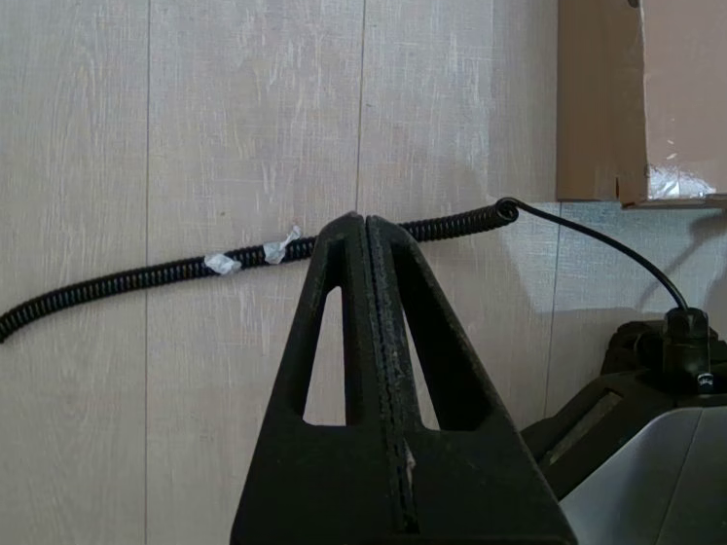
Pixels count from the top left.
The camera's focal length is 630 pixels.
Depth of the spot at (152, 323) from the viewer in mm? -> 629 millimeters
Give me the range from the camera to the spot at (20, 299). [mm] -> 610 millimeters
Give me the range from the camera to the spot at (82, 169). [mm] -> 602 millimeters
From the camera's point of view, is the spot at (159, 189) more than 1000 millimeters away? -> no
In the actual world, the spot at (159, 189) is how far from the spot at (82, 169) in mm? -> 77 millimeters
Compute the depth of the spot at (441, 249) in camera coordinates. [mm] -> 651 millimeters
please estimate depth for the spot at (418, 197)
[mm] -> 647 millimeters
Depth reading at the spot at (710, 294) in mm? -> 687 millimeters
